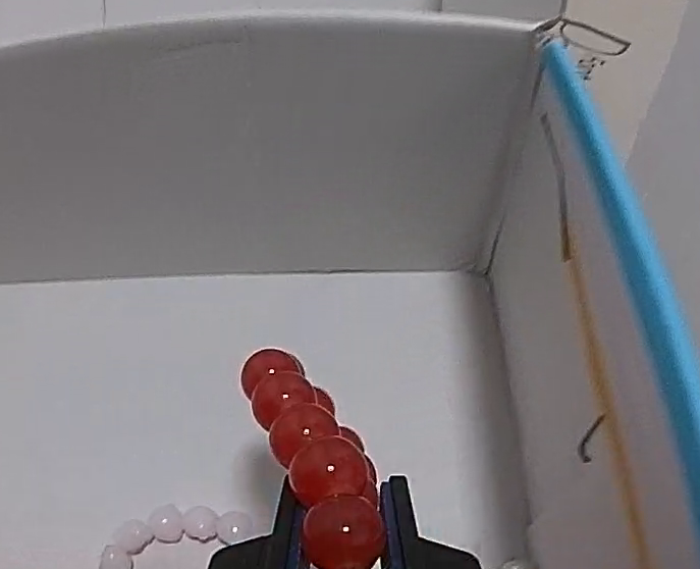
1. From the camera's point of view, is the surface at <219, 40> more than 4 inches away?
Yes.
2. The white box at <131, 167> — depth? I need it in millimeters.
220
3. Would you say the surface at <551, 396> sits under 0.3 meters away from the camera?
Yes.
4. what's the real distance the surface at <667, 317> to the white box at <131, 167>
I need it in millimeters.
184
